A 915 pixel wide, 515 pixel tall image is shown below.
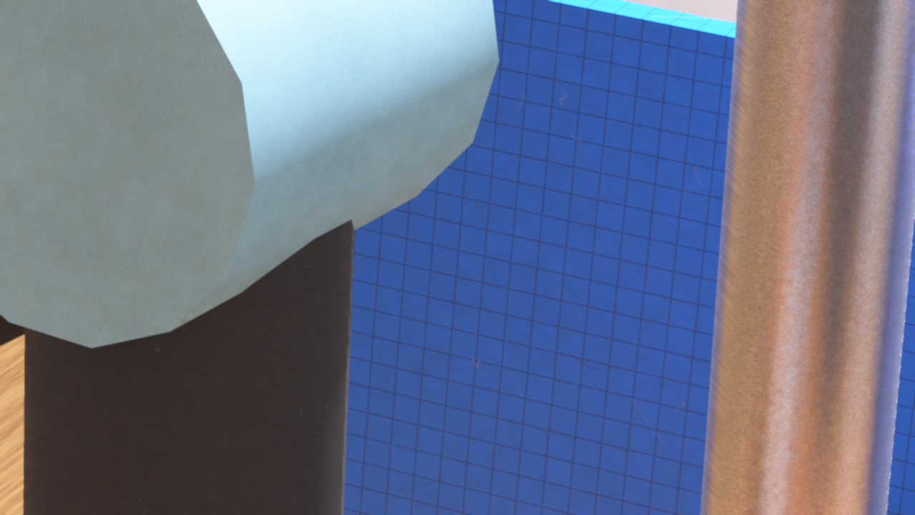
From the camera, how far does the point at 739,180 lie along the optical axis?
1.479 metres

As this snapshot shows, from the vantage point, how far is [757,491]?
1514 mm

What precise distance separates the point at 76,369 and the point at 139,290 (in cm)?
4.3

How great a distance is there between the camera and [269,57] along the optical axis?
0.788 metres

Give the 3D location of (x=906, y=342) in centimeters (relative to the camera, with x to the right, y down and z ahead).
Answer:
(20.1, 3.8, 173.6)

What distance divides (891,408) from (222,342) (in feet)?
2.367

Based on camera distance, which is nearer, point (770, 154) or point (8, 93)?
point (8, 93)

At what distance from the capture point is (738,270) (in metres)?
1.490

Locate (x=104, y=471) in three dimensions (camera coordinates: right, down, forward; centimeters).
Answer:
(-7.7, 4.6, 84.4)

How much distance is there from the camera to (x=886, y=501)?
1536 millimetres

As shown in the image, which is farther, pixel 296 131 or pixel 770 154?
pixel 770 154

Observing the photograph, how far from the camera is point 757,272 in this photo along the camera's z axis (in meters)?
1.483

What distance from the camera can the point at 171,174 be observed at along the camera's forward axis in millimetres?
793

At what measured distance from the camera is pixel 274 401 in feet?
2.762

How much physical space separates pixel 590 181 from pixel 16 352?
8.249 feet

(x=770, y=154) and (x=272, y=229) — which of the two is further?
(x=770, y=154)

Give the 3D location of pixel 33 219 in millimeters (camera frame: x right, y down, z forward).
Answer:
(-89, -8, 814)

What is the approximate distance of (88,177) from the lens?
2.637 feet

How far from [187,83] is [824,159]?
697 millimetres

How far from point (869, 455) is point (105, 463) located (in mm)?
711

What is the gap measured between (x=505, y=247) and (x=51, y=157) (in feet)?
3.275
